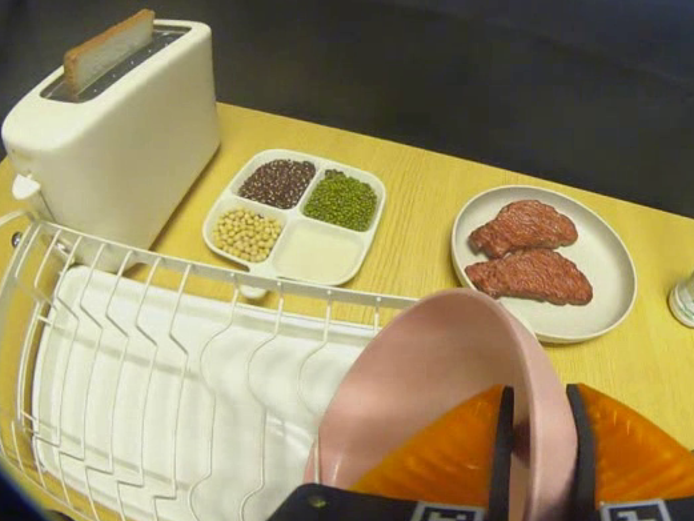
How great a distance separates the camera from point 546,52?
410 mm

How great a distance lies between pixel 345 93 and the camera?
53.3 centimetres

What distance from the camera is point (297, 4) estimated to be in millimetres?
448

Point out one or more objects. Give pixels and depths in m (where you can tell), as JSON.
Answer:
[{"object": "pink plate", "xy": [425, 376], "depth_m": 0.220}, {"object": "white wire dish rack", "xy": [132, 363]}]

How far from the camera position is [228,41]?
20.09 inches

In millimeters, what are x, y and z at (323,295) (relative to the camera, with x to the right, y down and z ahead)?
(-18, 27, 307)

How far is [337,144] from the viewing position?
54.9 centimetres

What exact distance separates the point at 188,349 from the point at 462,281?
0.829ft

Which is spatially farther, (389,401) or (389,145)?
(389,145)

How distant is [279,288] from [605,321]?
0.968ft

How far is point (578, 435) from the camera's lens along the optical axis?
96 millimetres

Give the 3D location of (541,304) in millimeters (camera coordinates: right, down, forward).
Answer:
(181, 51, 384)

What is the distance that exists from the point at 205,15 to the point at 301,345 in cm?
48.4

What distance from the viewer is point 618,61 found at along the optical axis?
38.3 cm

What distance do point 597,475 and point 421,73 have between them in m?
0.51

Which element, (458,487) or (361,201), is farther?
(361,201)

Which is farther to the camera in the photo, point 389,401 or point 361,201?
point 361,201

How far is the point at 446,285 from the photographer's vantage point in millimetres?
398
